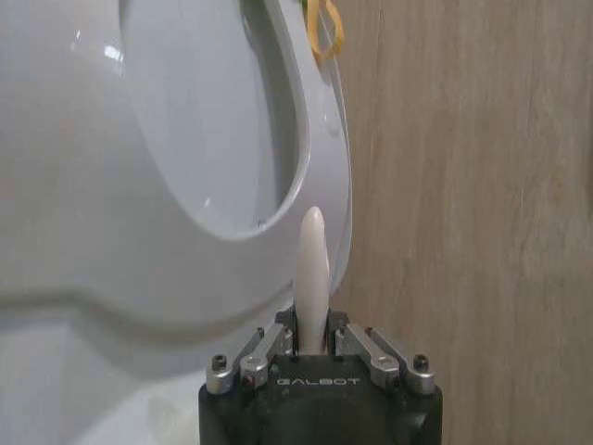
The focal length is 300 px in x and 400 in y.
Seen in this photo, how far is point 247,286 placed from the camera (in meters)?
0.282

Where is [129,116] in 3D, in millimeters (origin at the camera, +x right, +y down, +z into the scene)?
(-113, -55, 200)

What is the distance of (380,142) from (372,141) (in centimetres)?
2.4

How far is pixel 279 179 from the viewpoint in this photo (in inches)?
15.79

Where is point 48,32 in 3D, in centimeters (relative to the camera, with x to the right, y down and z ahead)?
(-14.2, -8.2, 17.0)

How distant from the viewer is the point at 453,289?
630 mm

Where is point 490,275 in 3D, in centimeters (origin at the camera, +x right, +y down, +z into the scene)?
(38.0, 7.4, 58.8)

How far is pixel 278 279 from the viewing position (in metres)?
0.318

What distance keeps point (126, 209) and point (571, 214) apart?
666mm

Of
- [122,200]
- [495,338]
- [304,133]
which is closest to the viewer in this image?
[122,200]

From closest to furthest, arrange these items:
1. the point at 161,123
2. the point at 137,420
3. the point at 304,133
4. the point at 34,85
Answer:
the point at 34,85, the point at 137,420, the point at 161,123, the point at 304,133

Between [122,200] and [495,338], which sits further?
[495,338]

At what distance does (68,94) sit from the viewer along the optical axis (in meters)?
0.175

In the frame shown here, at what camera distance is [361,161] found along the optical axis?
788 millimetres

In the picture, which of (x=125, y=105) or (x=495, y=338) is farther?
(x=495, y=338)

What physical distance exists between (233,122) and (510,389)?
611 millimetres

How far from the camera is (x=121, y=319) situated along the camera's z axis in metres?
0.209

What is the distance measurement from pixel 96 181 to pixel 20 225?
1.58 inches

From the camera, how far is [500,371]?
570mm

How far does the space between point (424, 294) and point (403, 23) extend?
1.609ft

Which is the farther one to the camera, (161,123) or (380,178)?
(380,178)

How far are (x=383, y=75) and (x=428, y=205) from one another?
0.911 ft

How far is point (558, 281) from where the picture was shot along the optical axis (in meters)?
0.521
